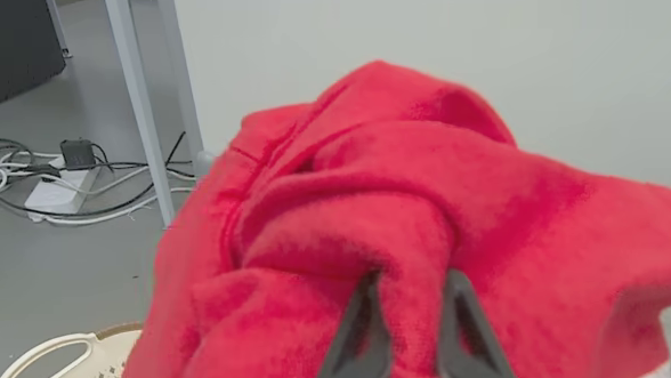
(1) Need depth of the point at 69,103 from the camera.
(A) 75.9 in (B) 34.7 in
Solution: A
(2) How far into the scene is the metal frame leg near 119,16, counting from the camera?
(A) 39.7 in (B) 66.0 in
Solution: A
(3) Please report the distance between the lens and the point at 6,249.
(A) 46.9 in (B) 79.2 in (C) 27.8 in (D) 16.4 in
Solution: A
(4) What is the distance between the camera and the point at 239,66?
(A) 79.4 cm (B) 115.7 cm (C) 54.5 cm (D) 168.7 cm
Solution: A
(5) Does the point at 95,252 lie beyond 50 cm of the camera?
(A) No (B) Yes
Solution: B
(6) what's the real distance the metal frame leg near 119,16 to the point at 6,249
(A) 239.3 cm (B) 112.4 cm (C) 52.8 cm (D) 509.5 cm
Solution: C
